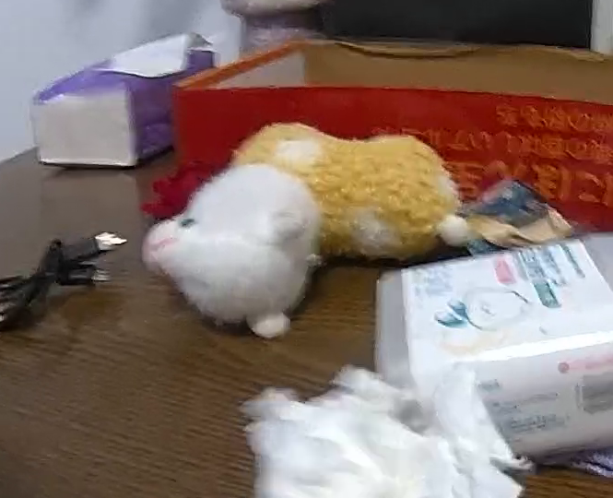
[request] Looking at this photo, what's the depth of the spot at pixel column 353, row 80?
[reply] 57.2 centimeters
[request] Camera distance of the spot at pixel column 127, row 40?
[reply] 95.1 centimeters
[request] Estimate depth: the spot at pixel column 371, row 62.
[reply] 56.1 centimeters
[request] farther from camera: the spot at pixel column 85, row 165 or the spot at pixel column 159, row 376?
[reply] The spot at pixel column 85, row 165
